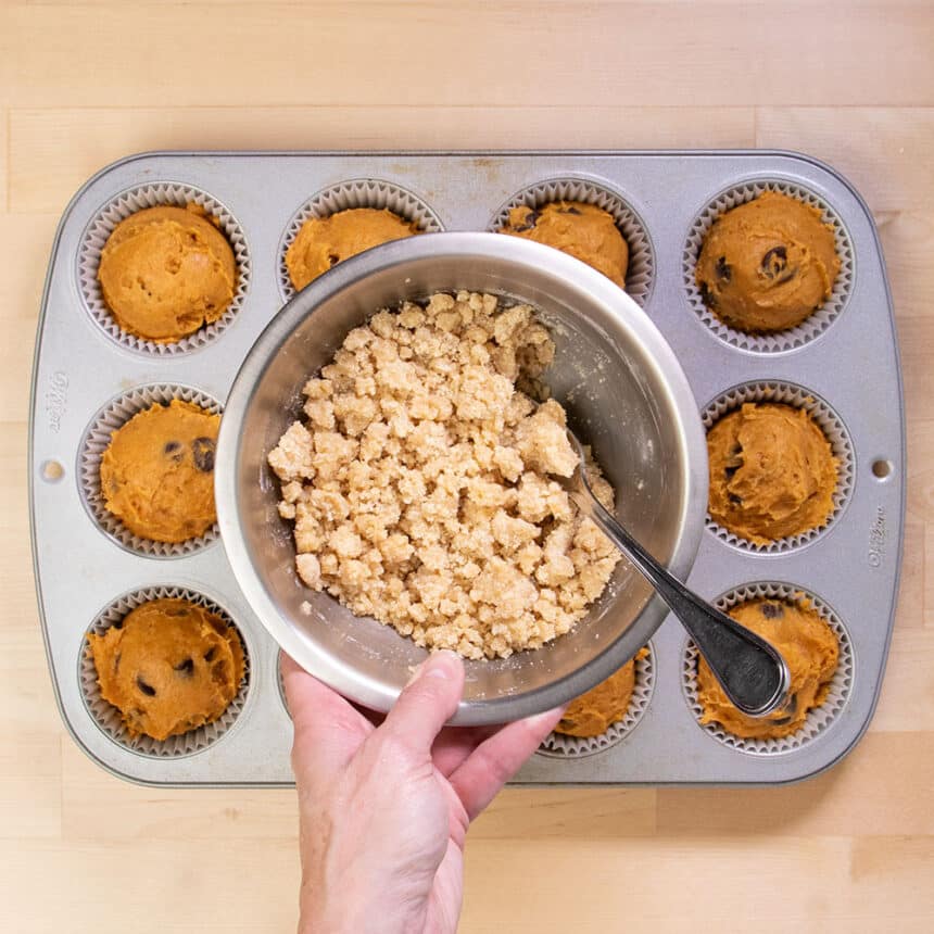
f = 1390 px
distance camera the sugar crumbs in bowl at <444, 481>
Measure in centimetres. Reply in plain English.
From where the picture was taken, the sugar crumbs in bowl at <444, 481> is about 51.2 centimeters away.

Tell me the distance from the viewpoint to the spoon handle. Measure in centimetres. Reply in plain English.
The range from the camera to the spoon handle is 46.9 centimeters.

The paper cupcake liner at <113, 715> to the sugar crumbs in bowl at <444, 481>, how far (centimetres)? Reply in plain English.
The paper cupcake liner at <113, 715> and the sugar crumbs in bowl at <444, 481> sit about 20.1 centimeters from each other.

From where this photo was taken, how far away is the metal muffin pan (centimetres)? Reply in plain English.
Seen from the camera, the metal muffin pan lies at a depth of 59.3 centimeters.

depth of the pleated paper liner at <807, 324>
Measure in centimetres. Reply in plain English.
Judging by eye, the pleated paper liner at <807, 324> is 59.7 centimeters from the camera.

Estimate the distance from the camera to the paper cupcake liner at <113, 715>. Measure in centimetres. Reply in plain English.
The paper cupcake liner at <113, 715> sits 60.5 centimeters from the camera.

